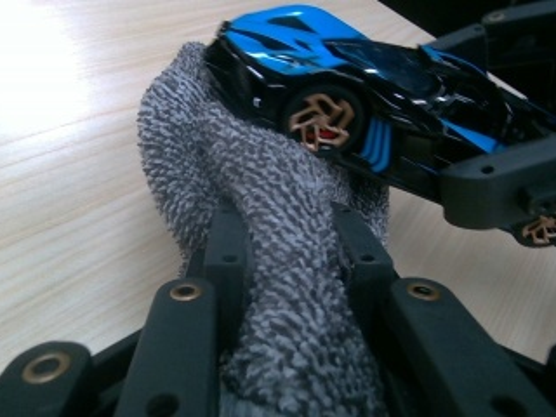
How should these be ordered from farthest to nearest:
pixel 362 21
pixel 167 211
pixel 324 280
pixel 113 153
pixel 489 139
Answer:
pixel 362 21 → pixel 113 153 → pixel 489 139 → pixel 167 211 → pixel 324 280

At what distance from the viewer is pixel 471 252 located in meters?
0.225

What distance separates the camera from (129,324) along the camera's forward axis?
0.445 feet

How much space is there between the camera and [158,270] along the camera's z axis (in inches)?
6.02

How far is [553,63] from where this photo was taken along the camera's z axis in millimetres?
154

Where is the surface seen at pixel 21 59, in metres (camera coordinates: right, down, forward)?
(-0.145, -0.084, 0.201)

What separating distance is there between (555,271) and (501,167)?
0.588ft

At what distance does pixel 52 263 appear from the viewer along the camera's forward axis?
13.9 centimetres

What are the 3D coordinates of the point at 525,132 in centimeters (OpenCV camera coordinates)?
(7.6, -2.3, 12.3)

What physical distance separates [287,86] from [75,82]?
16.1 cm

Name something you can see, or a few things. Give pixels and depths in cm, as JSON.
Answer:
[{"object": "grey knitted cloth", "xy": [287, 235], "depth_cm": 6.9}]

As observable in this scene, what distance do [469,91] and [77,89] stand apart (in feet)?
0.628

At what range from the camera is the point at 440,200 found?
120 mm

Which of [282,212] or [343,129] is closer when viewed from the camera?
[282,212]

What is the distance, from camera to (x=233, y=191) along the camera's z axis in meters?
0.082

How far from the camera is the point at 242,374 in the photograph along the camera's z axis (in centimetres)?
5.6

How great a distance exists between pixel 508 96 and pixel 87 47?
0.744 feet

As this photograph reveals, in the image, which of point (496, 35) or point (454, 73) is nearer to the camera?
point (454, 73)
